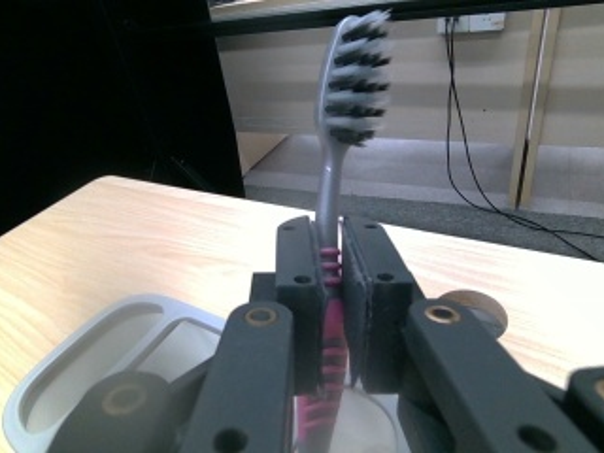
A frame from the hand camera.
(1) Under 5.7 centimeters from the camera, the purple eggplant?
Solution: not in view
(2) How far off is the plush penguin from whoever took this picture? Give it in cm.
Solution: not in frame
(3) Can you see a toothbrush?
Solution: yes
